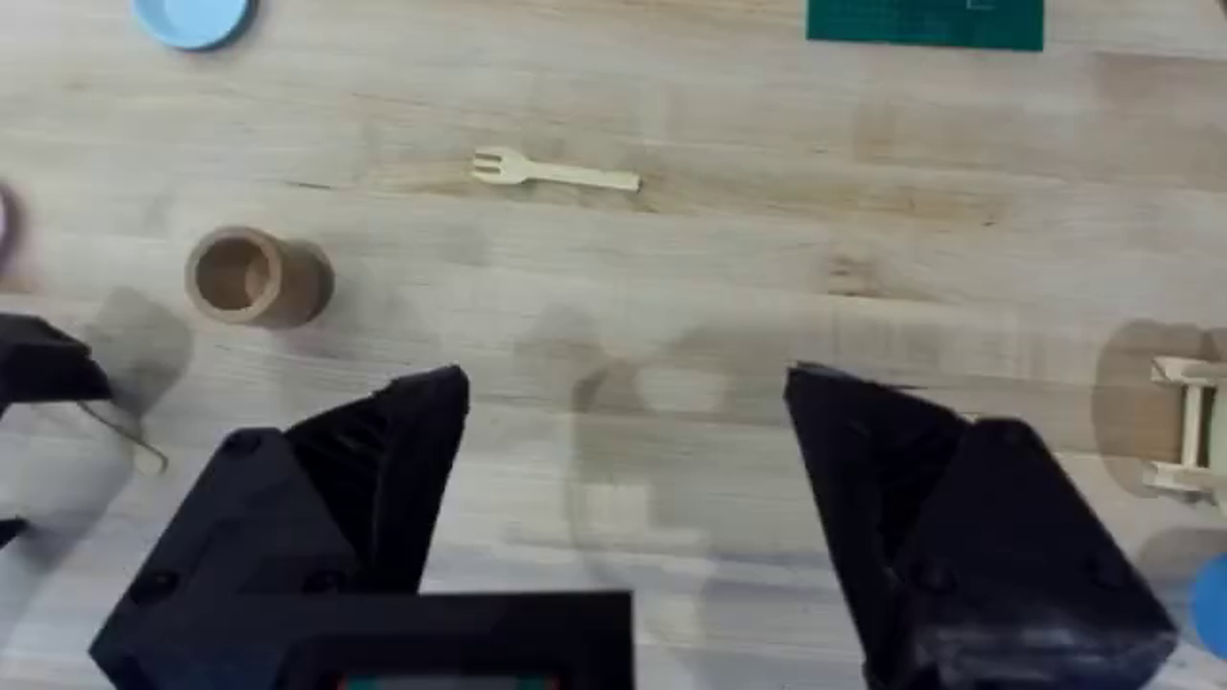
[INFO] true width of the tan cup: 54 mm.
